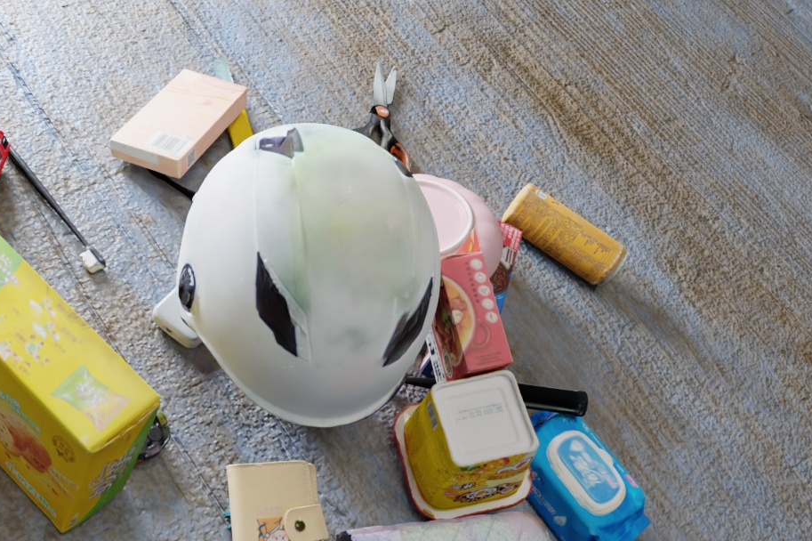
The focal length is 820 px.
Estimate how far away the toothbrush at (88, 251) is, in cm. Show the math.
Opposite edges: (9, 150), (99, 271)
Real size across the line of sight ≈ 14.9 cm
Size in the image = √((99 - 9)² + (271 - 150)²) = 151 px
Distance from the camera = focal length · real size / size in the image = 820 · 14.9 / 151 = 80.9 cm
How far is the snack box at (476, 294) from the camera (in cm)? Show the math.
Opposite edges: (500, 226), (490, 372)
Real size across the line of sight ≈ 15.8 cm
Size in the image = √((500 - 490)² + (372 - 226)²) = 146 px
Distance from the camera = focal length · real size / size in the image = 820 · 15.8 / 146 = 88.7 cm
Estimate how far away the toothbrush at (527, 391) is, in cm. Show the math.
Opposite edges: (403, 381), (587, 405)
Real size across the line of sight ≈ 18.5 cm
Size in the image = √((587 - 403)² + (405 - 381)²) = 186 px
Distance from the camera = focal length · real size / size in the image = 820 · 18.5 / 186 = 81.6 cm
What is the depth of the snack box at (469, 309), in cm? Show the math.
Opposite edges: (471, 252), (471, 376)
Real size across the line of sight ≈ 11.5 cm
Size in the image = 376 - 252 = 124 px
Distance from the camera = focal length · real size / size in the image = 820 · 11.5 / 124 = 76.0 cm
